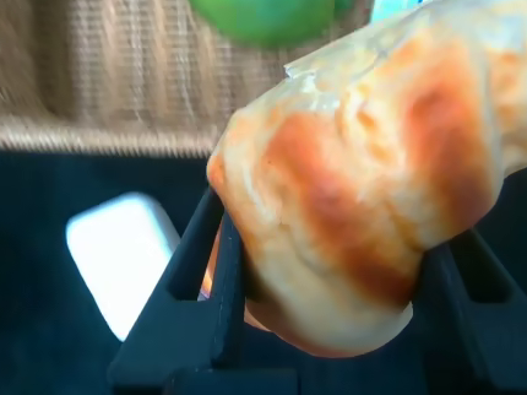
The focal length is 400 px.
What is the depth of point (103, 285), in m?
0.240
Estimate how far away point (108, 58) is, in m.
0.235
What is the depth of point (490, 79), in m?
0.081
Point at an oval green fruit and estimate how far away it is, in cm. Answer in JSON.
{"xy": [272, 7], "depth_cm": 16.9}
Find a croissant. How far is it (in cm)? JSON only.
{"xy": [364, 158], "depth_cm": 8.4}
